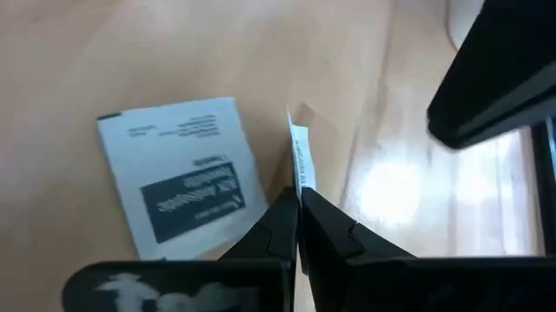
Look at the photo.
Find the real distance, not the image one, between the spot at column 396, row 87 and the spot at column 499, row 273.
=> about 201 millimetres
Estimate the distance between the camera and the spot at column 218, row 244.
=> about 108 millimetres
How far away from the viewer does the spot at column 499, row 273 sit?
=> about 36 millimetres
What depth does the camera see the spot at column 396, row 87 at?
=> about 214 millimetres
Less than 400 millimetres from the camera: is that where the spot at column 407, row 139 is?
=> yes
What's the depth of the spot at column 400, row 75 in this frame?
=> about 221 millimetres
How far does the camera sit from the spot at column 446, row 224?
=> about 218 millimetres
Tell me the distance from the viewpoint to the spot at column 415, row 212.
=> about 195 millimetres
